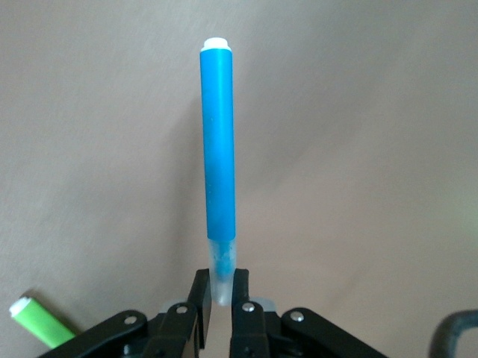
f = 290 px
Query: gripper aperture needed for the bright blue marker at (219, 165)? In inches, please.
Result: 0.6
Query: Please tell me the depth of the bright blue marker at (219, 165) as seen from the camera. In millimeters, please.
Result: 132
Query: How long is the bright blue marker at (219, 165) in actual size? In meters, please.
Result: 0.132
